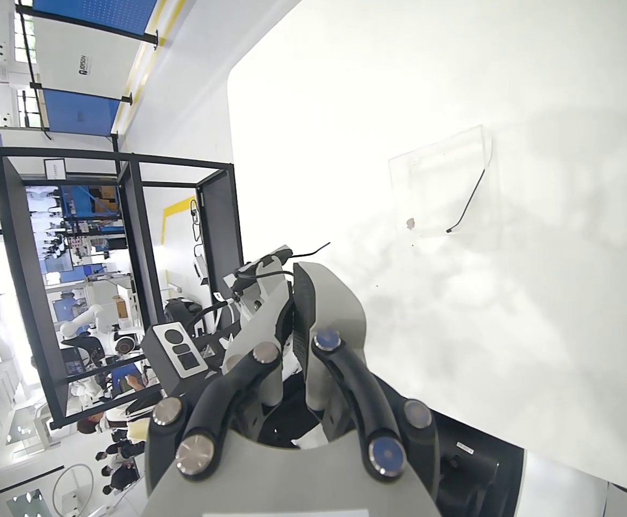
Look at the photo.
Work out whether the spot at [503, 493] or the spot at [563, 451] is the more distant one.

the spot at [503, 493]

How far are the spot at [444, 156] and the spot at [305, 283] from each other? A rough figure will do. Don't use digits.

eleven inches

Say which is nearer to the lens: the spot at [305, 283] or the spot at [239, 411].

the spot at [239, 411]

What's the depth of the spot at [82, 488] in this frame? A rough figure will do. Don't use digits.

one hundred seventeen inches

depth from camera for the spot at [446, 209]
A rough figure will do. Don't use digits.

twelve inches

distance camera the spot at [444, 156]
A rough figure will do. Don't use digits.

eleven inches

